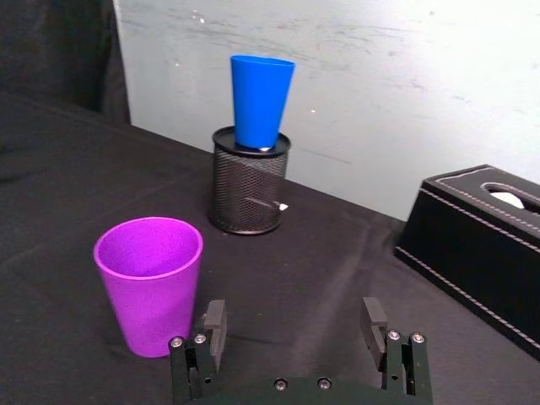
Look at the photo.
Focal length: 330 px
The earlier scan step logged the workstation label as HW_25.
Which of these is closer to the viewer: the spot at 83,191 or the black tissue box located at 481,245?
the black tissue box located at 481,245
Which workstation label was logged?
The logged workstation label was HW_25.
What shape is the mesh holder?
The mesh holder is cylindrical.
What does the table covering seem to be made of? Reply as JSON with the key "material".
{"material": "fabric"}
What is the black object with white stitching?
A tissue box
